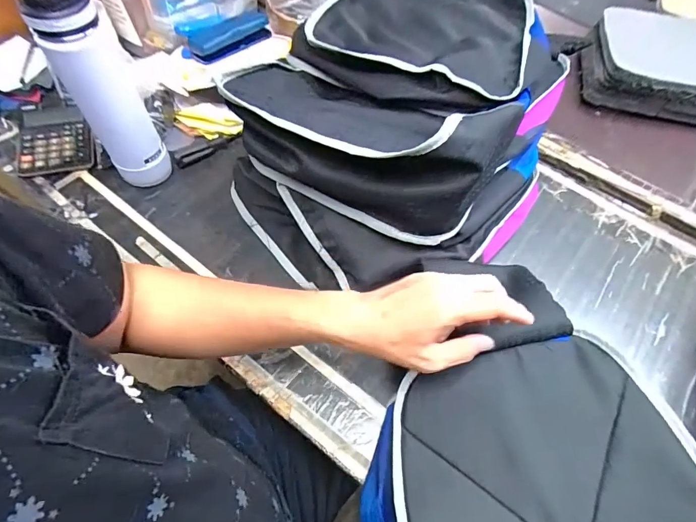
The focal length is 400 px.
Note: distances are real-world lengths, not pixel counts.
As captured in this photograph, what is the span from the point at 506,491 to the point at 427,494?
0.078 m

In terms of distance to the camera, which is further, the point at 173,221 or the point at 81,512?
the point at 173,221

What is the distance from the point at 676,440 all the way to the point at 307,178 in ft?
1.553

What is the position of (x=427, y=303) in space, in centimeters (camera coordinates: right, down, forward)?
(7.1, 3.8, 34.4)

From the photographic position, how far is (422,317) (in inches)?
13.47

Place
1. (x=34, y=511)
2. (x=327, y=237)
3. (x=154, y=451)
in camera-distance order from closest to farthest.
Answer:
(x=34, y=511), (x=154, y=451), (x=327, y=237)

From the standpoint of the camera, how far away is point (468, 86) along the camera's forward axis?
49.3 centimetres

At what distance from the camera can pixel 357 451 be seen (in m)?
0.436

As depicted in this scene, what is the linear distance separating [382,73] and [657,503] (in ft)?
1.824

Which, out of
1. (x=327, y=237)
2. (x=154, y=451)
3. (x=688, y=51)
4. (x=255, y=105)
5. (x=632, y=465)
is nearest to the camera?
(x=154, y=451)

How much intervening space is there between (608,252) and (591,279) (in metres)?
0.065

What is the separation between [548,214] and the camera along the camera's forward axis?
63.5cm

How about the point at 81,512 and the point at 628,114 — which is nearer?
the point at 81,512

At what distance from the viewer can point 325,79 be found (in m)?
0.570

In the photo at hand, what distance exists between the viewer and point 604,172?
65.9cm

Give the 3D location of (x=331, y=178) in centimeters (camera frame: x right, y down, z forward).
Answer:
(-1.8, -9.3, 46.9)

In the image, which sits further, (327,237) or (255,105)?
(327,237)

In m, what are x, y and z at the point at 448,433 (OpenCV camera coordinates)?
(0.104, 0.177, 0.387)

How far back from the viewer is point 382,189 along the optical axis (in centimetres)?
45.8

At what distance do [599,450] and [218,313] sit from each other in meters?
0.400

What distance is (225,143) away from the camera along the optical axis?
0.697 metres

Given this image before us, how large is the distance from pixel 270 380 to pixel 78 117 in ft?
1.821

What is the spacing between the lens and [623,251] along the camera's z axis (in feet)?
1.955
